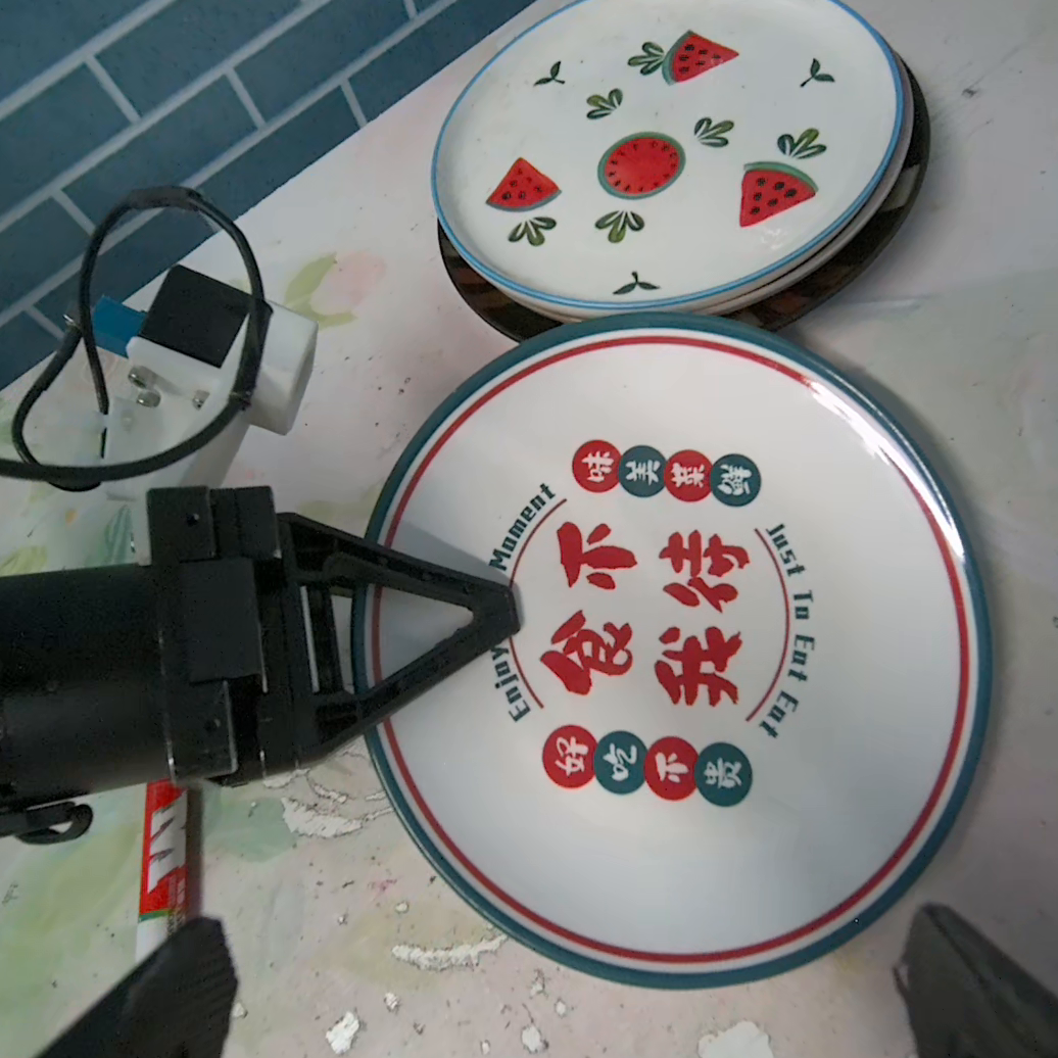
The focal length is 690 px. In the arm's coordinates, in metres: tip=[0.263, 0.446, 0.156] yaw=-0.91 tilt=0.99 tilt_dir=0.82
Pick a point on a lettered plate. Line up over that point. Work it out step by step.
Lettered plate: pixel (706, 656)
Going straight down, the gripper lands at: (653, 954)
Offset right in the picture: about 0.024 m
Offset up in the picture: about 0.084 m
Picture right, in the arm's axes = (cos(yaw), sin(yaw)) = (cos(-0.91), sin(-0.91)) = (0.614, -0.790)
Picture up, in the arm's axes = (-sin(yaw), cos(yaw)) = (0.790, 0.614)
Move = offset right * picture right + offset up * picture up = 0.024 * (0.614, -0.790) + 0.084 * (0.790, 0.614) = (0.081, 0.033) m
New position = tip + move = (0.263, 0.446) + (0.081, 0.033) = (0.344, 0.479) m
Distance to move = sqrt(0.081^2 + 0.033^2) = 0.087 m
Lined up to begin with (within 0.02 m)? 0.087 >= 0.02, so no
